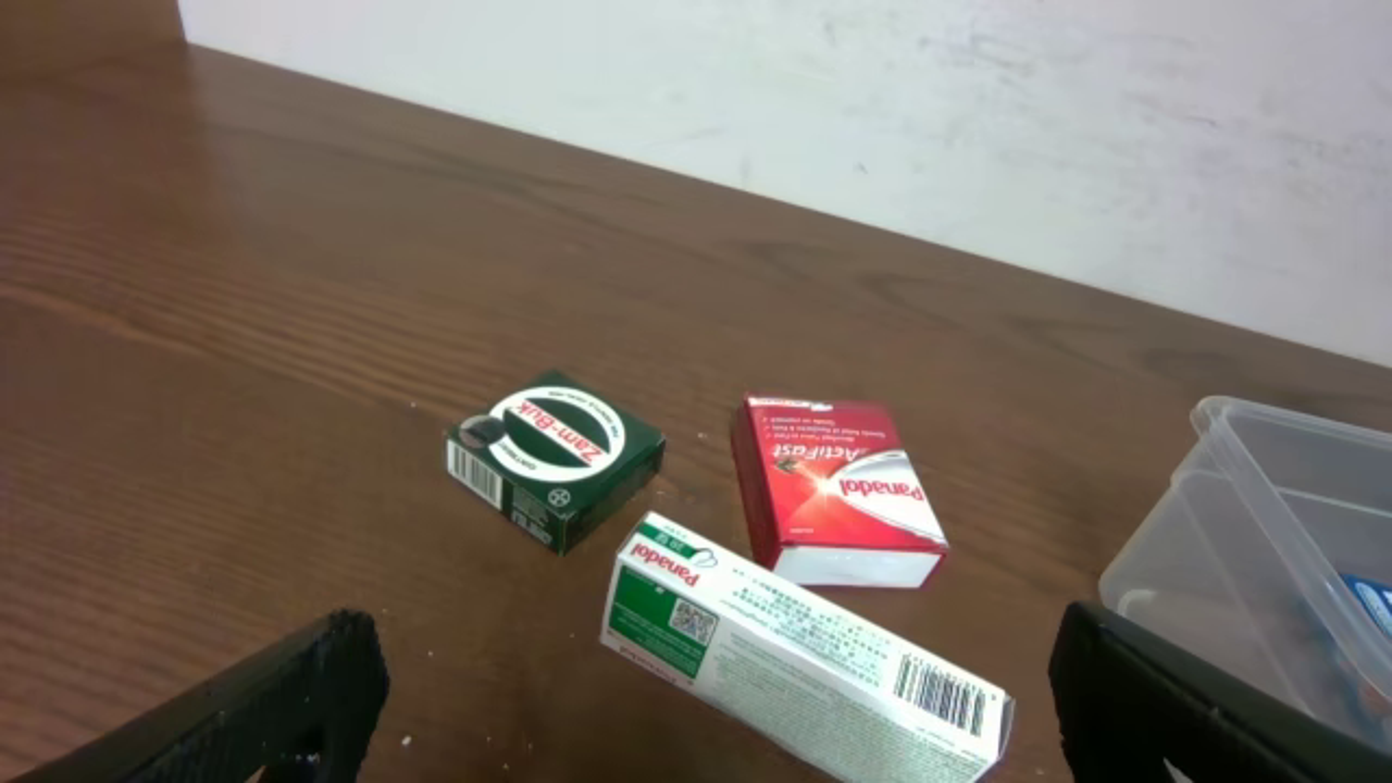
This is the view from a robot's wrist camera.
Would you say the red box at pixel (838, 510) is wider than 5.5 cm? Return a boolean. true
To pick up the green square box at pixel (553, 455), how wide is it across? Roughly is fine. 7 cm
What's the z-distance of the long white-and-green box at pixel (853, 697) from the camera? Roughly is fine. 20 cm
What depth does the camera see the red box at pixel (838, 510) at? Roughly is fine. 28 cm
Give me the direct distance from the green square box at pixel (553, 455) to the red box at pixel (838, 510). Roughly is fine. 12 cm
